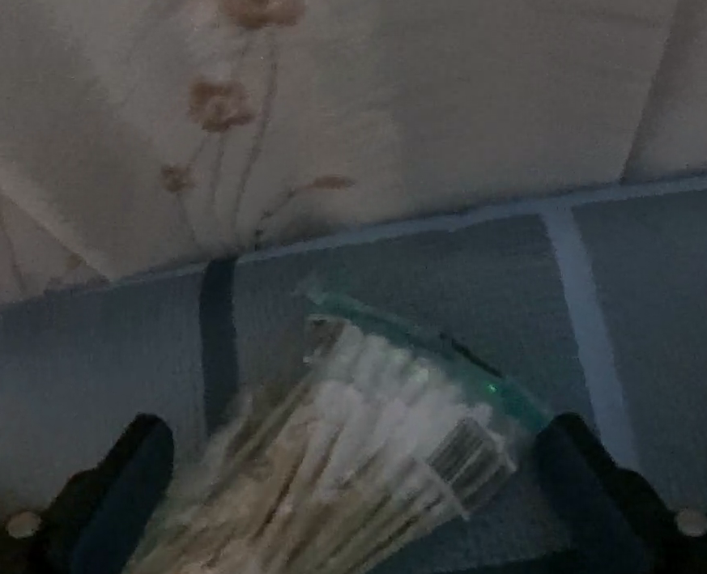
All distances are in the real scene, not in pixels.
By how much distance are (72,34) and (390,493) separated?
13.2cm

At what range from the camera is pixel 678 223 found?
14.1cm

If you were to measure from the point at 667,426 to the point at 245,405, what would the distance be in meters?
0.12

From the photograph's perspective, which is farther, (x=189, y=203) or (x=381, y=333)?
(x=189, y=203)

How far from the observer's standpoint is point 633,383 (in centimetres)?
12.2

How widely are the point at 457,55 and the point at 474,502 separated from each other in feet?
0.36

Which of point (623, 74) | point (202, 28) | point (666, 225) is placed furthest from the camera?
point (666, 225)

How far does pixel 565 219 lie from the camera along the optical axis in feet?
0.49

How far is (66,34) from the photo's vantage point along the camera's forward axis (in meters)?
0.09

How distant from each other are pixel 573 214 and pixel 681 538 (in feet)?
0.35

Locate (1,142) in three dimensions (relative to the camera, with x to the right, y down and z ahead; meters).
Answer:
(-0.102, -0.041, 0.114)

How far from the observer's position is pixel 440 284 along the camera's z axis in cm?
14.6

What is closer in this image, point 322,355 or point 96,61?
point 96,61

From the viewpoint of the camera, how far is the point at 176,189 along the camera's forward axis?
5.79 inches

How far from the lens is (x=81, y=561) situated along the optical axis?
7.0cm

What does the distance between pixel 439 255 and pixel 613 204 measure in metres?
0.06

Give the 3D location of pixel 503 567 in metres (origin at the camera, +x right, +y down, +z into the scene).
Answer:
(0.038, 0.071, 0.108)

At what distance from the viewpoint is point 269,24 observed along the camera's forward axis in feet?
0.32

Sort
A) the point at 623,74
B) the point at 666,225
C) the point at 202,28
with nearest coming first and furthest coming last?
the point at 202,28 → the point at 623,74 → the point at 666,225

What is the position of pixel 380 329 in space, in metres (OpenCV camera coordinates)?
(0.007, 0.011, 0.135)

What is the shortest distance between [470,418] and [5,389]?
16.7 cm

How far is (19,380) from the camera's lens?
15.6cm
